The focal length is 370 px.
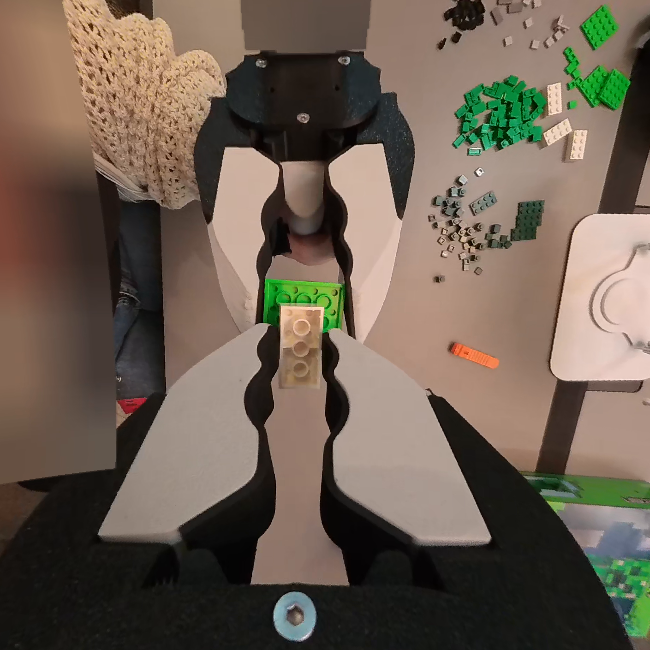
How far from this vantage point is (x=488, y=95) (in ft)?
1.623

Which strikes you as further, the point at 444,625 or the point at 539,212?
the point at 539,212

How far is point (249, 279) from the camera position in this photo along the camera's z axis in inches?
5.75

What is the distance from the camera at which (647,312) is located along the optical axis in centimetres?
55.4

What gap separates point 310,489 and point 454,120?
0.533 m

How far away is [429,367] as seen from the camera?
54.0cm

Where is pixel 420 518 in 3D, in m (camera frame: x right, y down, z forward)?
(0.017, 0.035, 0.064)

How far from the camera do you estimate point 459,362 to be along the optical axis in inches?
21.38

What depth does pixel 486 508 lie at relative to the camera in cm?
6.7

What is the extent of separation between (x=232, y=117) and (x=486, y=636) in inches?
8.01

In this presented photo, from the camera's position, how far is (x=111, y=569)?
0.171ft

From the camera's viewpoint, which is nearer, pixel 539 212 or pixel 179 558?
pixel 179 558

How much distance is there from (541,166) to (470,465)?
54.9 centimetres

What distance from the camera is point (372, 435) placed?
8.1cm

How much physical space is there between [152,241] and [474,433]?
1.804 feet

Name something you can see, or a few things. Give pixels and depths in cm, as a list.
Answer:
- white brick [301, 350]: 14.1 cm
- green plate [304, 298]: 15.0 cm
- grey table [433, 314]: 52.9 cm
- orange separator [474, 355]: 53.3 cm

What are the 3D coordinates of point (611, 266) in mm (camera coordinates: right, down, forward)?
(382, -72, 542)
